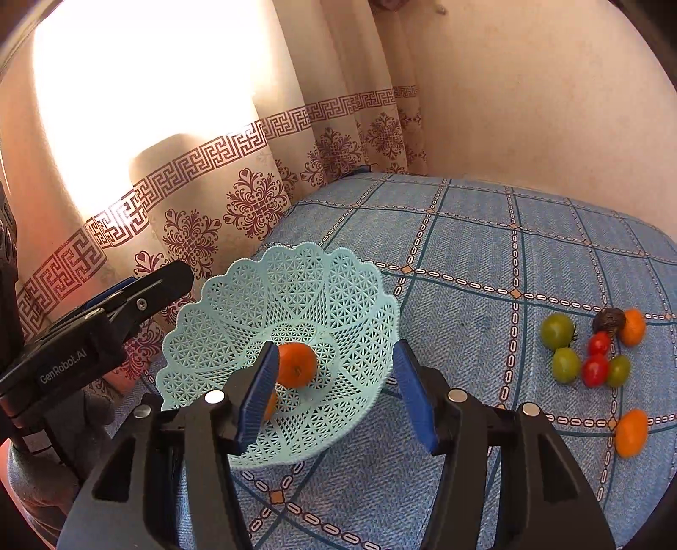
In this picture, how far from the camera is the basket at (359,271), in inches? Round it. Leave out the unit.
9
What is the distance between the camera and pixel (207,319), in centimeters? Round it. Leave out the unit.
25
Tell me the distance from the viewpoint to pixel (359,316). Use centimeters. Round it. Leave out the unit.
23
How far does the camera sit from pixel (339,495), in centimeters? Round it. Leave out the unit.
14
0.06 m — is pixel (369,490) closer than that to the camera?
no
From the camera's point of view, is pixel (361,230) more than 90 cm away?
no
